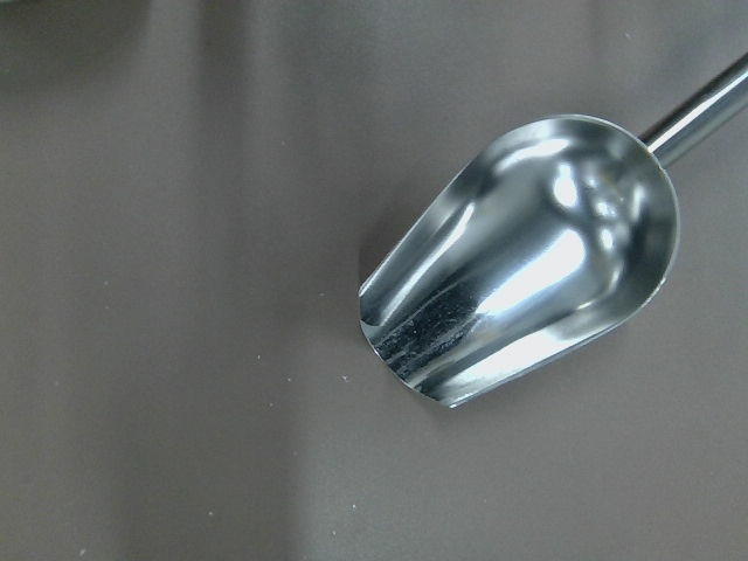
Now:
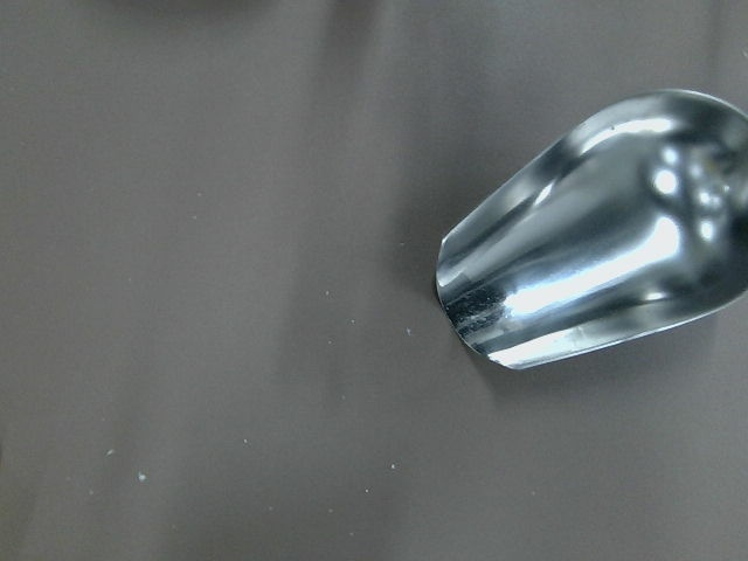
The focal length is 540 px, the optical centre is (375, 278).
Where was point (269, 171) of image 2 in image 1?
[172, 243]
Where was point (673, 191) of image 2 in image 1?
[574, 203]
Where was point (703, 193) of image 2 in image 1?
[600, 203]
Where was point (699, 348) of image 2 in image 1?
[617, 340]
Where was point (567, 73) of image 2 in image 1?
[456, 86]
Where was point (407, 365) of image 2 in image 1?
[350, 411]
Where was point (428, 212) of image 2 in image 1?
[343, 256]
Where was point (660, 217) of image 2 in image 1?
[566, 231]
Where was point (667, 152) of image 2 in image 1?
[564, 169]
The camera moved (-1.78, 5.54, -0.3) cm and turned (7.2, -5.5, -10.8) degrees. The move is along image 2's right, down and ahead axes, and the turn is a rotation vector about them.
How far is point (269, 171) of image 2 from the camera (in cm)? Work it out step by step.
Same point in image 1: (172, 243)
Lens distortion: small
Without the rotation = (172, 243) rotated by (-7.2, 5.5, 10.8) degrees = (233, 279)
Shift in y = 279 - 171 = 108 px
Pixels from centre = 279 - 278 = 1 px
Depth = (focal length × move down - pixels from centre × move ahead) / shift = (540 × 5.54 - 1 × (-0.3)) / 108 = (2991.6 - (-0.3)) / 108 = 2991.9 / 108 = 27.7 cm
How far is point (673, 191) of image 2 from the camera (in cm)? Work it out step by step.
Same point in image 1: (574, 203)
Lens distortion: small
Without the rotation = (574, 203) rotated by (-7.2, 5.5, 10.8) degrees = (638, 314)
Shift in y = 314 - 191 = 123 px
Pixels from centre = 314 - 278 = 36 px
Depth = (focal length × move down - pixels from centre × move ahead) / shift = (540 × 5.54 - 36 × (-0.3)) / 123 = (2991.6 - (-10.8)) / 123 = 3002.4 / 123 = 24.4 cm
